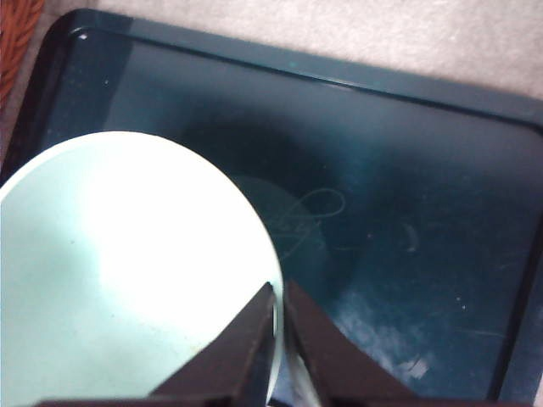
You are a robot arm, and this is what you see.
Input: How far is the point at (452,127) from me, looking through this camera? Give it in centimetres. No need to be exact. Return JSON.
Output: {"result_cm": 16}
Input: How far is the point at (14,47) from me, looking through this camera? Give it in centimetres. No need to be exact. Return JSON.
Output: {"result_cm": 21}
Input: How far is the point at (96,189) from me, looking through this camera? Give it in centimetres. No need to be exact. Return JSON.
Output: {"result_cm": 16}
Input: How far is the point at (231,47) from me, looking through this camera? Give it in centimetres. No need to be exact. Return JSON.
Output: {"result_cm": 18}
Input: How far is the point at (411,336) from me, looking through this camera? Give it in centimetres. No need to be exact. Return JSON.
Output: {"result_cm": 16}
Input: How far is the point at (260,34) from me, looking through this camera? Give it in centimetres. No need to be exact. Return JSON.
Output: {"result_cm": 19}
